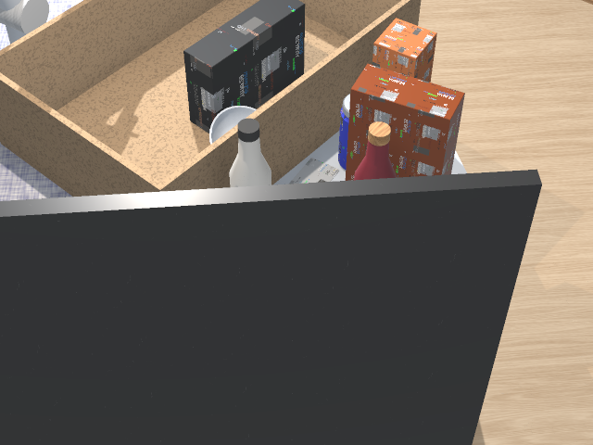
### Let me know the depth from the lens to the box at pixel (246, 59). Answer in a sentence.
I'd estimate 1.7m.

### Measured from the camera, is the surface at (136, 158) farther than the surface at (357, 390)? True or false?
True

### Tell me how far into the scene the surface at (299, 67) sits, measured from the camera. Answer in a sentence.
The depth is 1.8m.

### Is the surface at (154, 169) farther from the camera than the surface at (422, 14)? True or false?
False

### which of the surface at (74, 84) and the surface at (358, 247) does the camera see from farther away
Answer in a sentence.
The surface at (74, 84) lies farther out.

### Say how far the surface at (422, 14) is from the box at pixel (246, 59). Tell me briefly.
approx 1.7m

